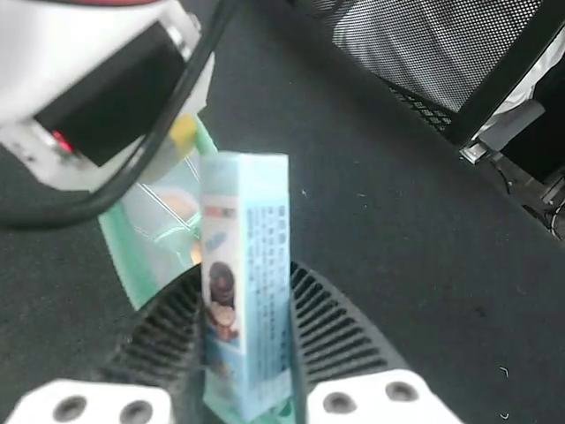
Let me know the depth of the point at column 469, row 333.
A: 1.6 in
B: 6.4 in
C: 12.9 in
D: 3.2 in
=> C
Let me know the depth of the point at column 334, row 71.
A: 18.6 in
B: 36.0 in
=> A
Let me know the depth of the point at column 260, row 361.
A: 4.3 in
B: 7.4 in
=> A
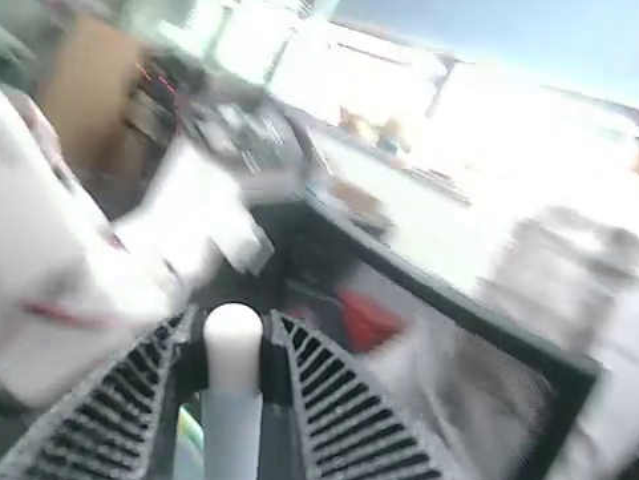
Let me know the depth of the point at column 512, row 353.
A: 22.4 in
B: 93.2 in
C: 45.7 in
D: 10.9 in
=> A
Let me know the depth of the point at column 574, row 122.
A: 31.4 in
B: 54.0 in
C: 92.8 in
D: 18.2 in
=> C
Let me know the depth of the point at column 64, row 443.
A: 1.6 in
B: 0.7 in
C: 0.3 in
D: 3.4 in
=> D
